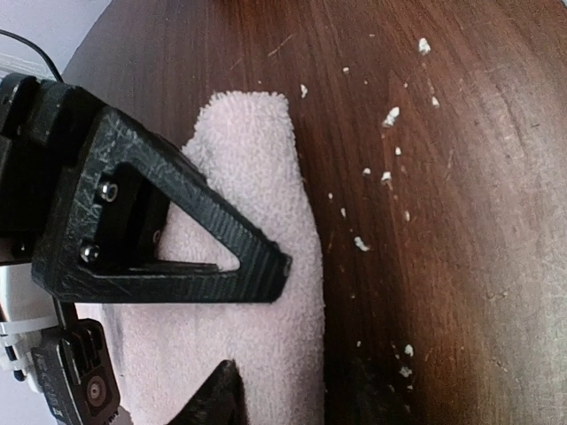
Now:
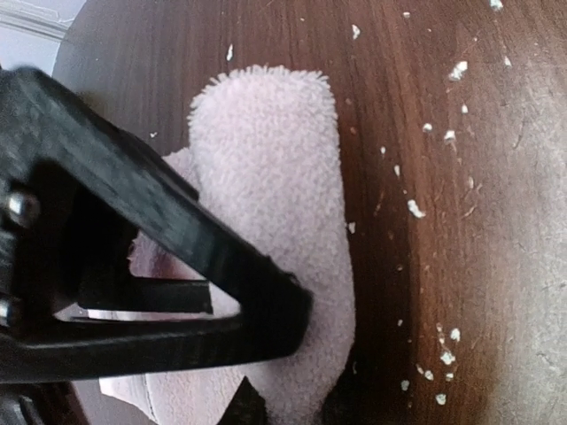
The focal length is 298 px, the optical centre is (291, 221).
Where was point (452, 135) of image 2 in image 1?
[388, 175]
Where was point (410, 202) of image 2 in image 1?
[356, 238]
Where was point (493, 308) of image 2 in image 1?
[439, 324]
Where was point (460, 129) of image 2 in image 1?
[395, 170]
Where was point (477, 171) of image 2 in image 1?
[412, 205]
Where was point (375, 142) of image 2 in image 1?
[323, 190]
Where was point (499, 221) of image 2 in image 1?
[435, 246]
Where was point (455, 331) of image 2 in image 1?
[408, 347]
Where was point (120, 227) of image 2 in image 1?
moved
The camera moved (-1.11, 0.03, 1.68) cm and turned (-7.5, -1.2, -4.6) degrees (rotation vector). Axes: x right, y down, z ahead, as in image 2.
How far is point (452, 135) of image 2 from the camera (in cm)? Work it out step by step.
In image 1: (388, 175)
Lens distortion: too large to triangulate
Depth by eye ≈ 7.7 cm
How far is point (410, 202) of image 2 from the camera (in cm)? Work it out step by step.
In image 1: (356, 238)
Lens distortion: too large to triangulate
Depth by eye ≈ 8.4 cm
